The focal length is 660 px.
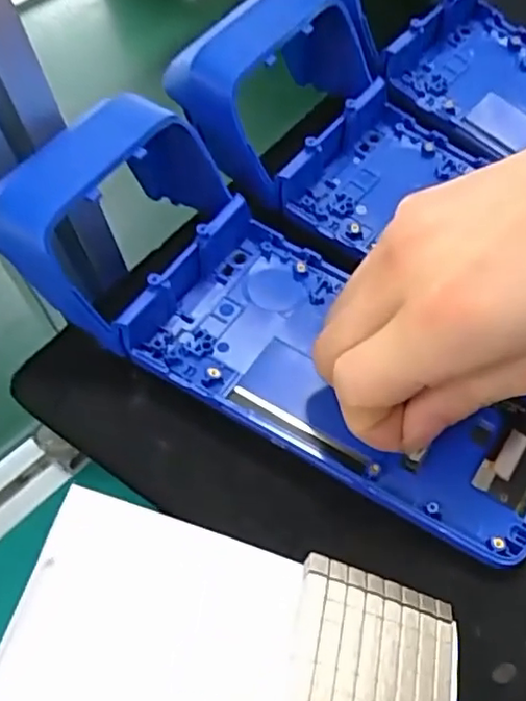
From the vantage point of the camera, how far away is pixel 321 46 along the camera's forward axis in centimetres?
32.5

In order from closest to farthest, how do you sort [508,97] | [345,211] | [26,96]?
1. [26,96]
2. [345,211]
3. [508,97]

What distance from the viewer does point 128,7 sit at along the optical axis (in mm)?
746

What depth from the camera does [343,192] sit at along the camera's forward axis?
306 mm

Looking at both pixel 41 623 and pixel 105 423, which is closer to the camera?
pixel 41 623

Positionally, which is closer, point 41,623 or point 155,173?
point 41,623

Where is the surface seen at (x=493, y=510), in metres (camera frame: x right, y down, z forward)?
(0.082, 0.057, 0.223)

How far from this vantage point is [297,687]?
0.158 meters

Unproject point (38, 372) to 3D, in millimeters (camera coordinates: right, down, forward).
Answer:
(-83, 10, 268)

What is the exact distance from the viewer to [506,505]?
22.4cm

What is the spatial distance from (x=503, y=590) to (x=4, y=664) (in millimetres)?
155

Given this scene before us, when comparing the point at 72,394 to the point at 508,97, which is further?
the point at 508,97

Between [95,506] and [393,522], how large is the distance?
0.104 m

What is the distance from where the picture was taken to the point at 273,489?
0.775 ft

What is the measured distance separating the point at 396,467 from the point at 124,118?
0.159 meters

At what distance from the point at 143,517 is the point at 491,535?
4.66 inches

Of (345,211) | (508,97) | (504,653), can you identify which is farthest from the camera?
(508,97)

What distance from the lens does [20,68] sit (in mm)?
266

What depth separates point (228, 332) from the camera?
0.867ft

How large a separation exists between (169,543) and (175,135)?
16.3cm

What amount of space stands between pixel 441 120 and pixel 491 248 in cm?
15.7

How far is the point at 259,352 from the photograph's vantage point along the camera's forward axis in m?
0.263

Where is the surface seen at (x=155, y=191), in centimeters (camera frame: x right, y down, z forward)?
(-4.3, -6.5, 30.6)
